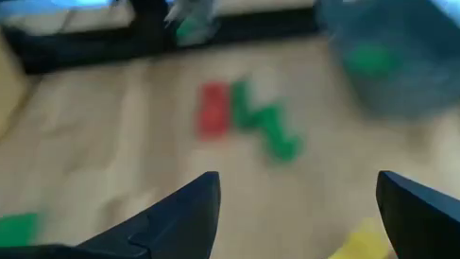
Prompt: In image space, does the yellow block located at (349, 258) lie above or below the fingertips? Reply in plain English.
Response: The yellow block located at (349, 258) appears below the fingertips in the photo.

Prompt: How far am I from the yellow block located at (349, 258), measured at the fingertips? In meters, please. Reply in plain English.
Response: Approximately 0.161m.

